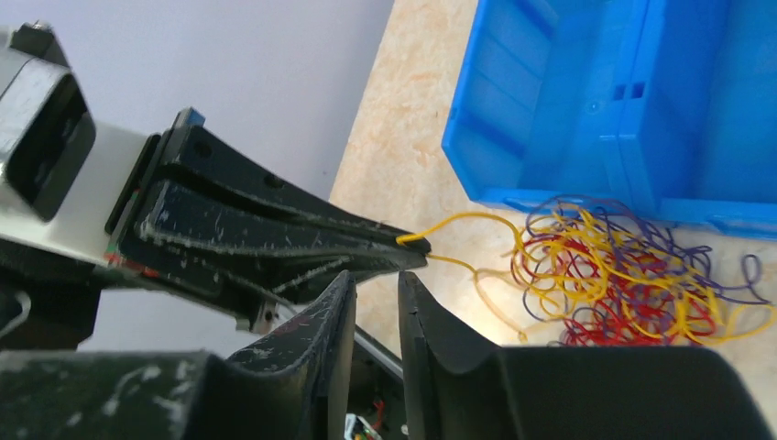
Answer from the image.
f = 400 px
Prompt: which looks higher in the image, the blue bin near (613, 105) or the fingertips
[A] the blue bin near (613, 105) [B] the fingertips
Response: A

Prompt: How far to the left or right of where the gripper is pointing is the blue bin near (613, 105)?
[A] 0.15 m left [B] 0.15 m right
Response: B

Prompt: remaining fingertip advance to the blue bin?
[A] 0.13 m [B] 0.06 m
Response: A

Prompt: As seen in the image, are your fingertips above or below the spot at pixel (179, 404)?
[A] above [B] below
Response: A

